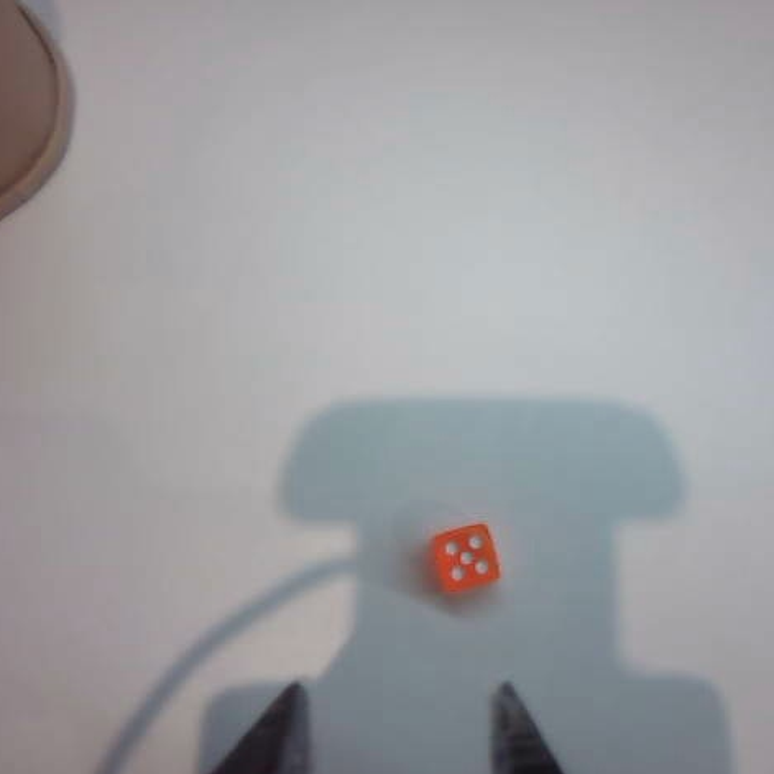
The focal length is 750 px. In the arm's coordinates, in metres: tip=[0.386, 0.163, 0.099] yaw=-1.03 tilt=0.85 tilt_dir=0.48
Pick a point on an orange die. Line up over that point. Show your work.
Orange die: pixel (465, 561)
Spot straight below the gripper: (412, 659)
Error right in the image ≈ 0.010 m
Error up in the image ≈ 0.019 m
Image right, in the arm's axes = (cos(yaw), sin(yaw)) = (cos(-1.03), sin(-1.03)) = (0.515, -0.857)
Image up, in the arm's axes = (-sin(yaw), cos(yaw)) = (0.857, 0.515)
Move = error right × image right + error up × image up = 0.010 × (0.515, -0.857) + 0.019 × (0.857, 0.515) = (0.021, 0.001) m
Target = tip + move = (0.386, 0.163) + (0.021, 0.001) = (0.407, 0.164) m
Length of the move = √(0.021² + 0.001²) = 0.021 m
Lined up before moving (within 0.02 m)? 0.021 ≥ 0.02, so no
